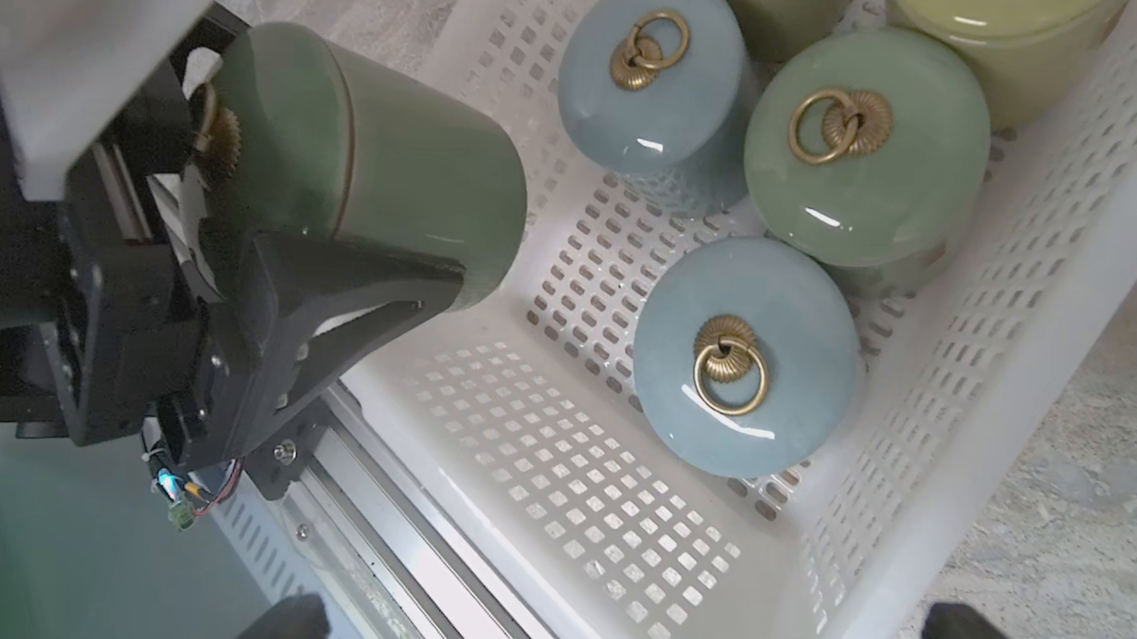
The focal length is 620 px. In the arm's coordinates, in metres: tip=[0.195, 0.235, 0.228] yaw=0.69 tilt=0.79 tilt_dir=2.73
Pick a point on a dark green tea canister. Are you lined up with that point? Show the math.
Dark green tea canister: at (394, 163)
Spot straight below the gripper: (821, 487)
Gap right in the image ~ -0.096 m
Gap up in the image ~ 0.097 m
Image right, in the arm's axes = (cos(yaw), sin(yaw)) = (cos(0.69), sin(0.69)) = (0.771, 0.637)
Image up, in the arm's axes = (-sin(yaw), cos(yaw)) = (-0.637, 0.771)
Move = gap right * image right + gap up * image up = -0.096 * (0.771, 0.637) + 0.097 * (-0.637, 0.771) = (-0.136, 0.014) m
Target = tip + move = (0.195, 0.235) + (-0.136, 0.014) = (0.059, 0.249) m
Distance to move = sqrt((-0.136)**2 + 0.014**2) = 0.137 m
Lined up (within 0.02 m)? 0.137 >= 0.02, so no
